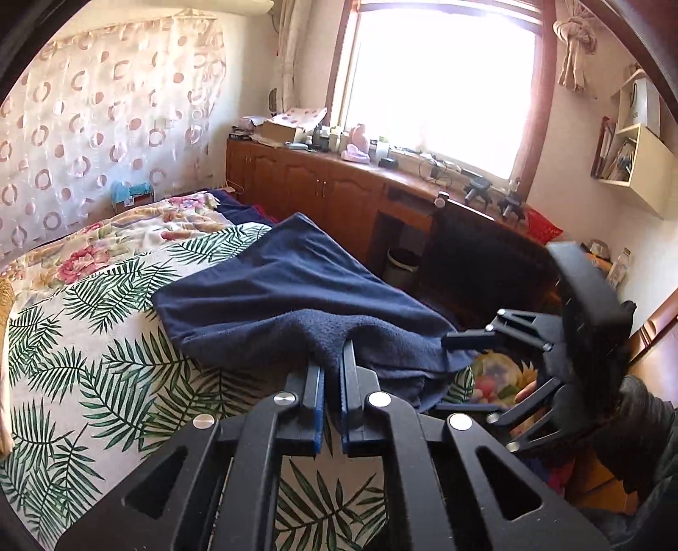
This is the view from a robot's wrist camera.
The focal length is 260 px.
point 314,63 range from camera: 145.1 cm
real distance point 256,318 to point 352,106: 186.3 cm
point 308,232 or point 451,262 in front: point 308,232
